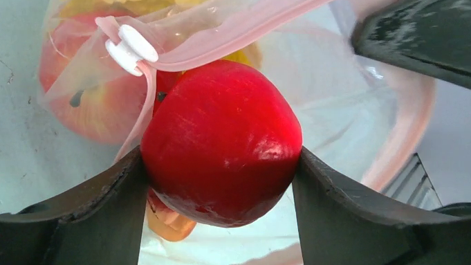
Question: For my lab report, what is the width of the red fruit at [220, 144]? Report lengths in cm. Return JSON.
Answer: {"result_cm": 6.0}

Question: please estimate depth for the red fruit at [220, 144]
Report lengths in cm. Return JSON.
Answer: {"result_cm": 10.9}

